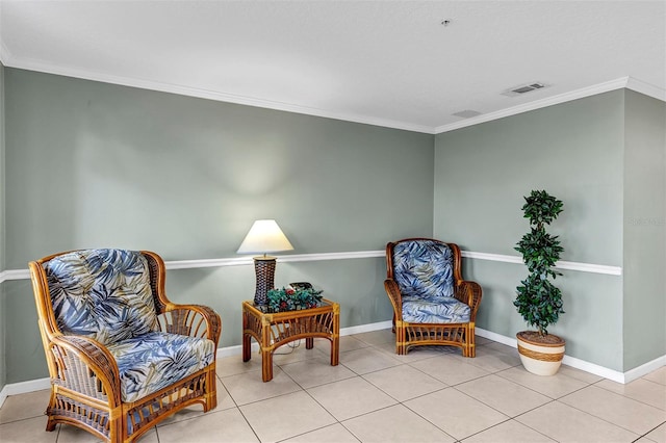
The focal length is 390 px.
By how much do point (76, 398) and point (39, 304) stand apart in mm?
589

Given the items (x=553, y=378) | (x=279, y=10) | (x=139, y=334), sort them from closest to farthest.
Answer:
(x=279, y=10) < (x=139, y=334) < (x=553, y=378)

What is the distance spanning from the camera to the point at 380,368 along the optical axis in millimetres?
3449

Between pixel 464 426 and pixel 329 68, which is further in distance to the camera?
pixel 329 68

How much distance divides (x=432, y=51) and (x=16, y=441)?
3566mm

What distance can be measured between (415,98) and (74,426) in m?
3.69

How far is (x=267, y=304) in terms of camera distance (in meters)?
3.35

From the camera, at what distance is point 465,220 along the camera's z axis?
4.60m

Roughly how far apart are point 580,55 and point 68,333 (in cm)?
382

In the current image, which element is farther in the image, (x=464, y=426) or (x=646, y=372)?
(x=646, y=372)

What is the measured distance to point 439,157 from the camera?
4.98 m

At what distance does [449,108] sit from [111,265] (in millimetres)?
3404

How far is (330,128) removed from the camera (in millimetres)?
4289

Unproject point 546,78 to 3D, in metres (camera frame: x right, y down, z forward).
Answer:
(1.74, -1.16, 3.20)

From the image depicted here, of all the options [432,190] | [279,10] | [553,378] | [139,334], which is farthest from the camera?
[432,190]

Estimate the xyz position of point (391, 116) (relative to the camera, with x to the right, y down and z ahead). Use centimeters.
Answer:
(67, -119, 447)

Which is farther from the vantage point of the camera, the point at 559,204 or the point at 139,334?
the point at 559,204

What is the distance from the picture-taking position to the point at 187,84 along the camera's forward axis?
11.3 feet

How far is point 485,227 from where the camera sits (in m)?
4.37

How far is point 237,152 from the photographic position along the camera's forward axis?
12.3 feet

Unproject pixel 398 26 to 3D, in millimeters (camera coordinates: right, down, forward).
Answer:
(390, -1170, 2361)

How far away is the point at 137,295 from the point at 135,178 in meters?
1.06

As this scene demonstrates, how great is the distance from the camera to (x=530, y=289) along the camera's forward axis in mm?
3438
